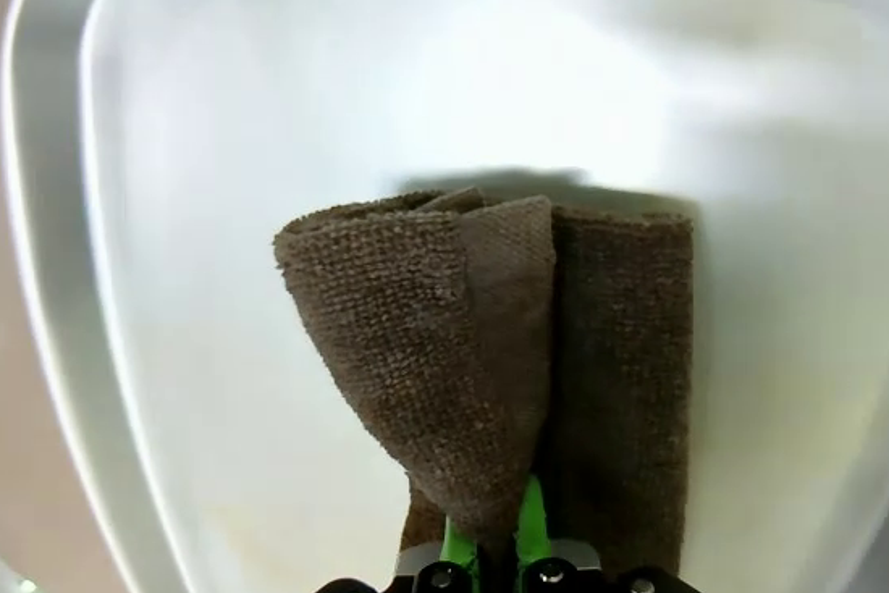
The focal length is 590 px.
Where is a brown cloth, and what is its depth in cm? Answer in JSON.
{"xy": [497, 338], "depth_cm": 10.8}
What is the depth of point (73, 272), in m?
0.18
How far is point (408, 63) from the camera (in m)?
0.13
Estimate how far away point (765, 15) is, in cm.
9.8
